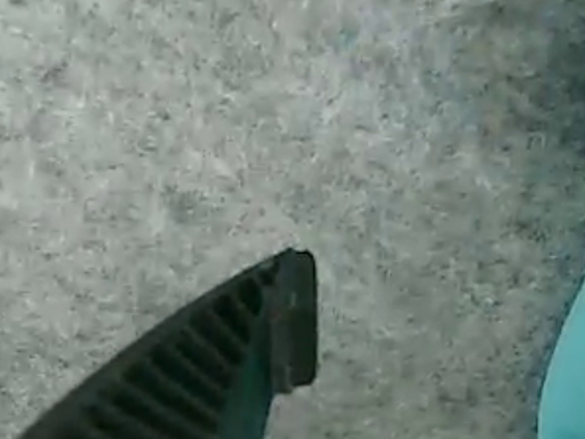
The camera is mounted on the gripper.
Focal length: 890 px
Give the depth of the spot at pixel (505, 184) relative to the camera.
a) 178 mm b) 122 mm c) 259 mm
a)
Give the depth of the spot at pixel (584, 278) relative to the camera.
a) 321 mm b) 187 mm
b)
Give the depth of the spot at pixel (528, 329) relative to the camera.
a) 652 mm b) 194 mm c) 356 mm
b)
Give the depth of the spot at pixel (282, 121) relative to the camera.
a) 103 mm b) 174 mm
b)
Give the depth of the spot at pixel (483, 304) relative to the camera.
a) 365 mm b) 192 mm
b)
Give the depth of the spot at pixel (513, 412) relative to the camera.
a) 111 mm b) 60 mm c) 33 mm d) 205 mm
d)
